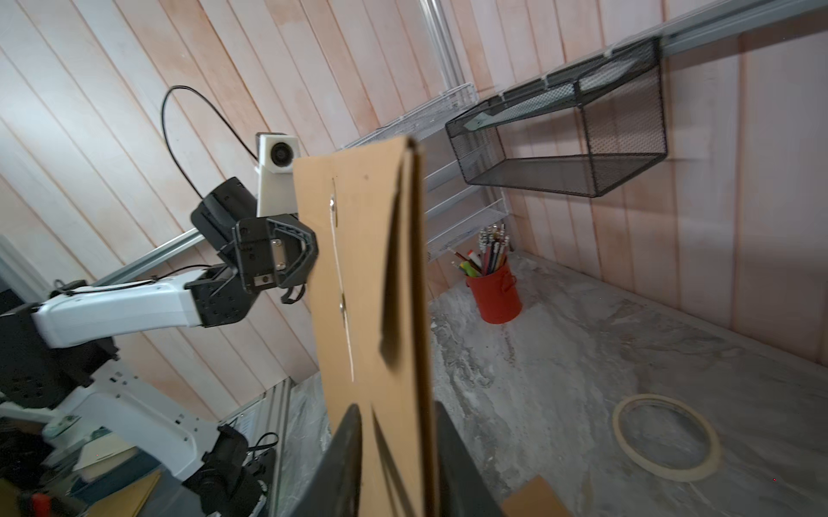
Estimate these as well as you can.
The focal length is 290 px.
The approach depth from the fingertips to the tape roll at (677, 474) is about 0.119 metres.
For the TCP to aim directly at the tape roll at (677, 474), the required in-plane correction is 0.299 metres to the right and 0.247 metres down.
